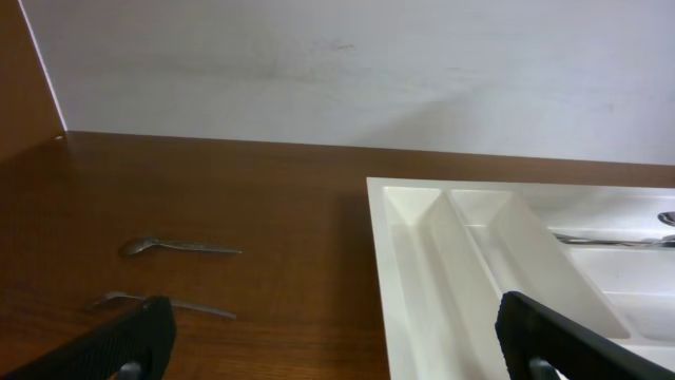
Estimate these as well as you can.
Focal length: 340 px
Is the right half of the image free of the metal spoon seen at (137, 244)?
yes
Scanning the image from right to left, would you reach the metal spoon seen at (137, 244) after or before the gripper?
after
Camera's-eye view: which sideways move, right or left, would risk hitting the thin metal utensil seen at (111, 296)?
left
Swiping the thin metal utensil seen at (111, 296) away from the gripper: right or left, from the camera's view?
left
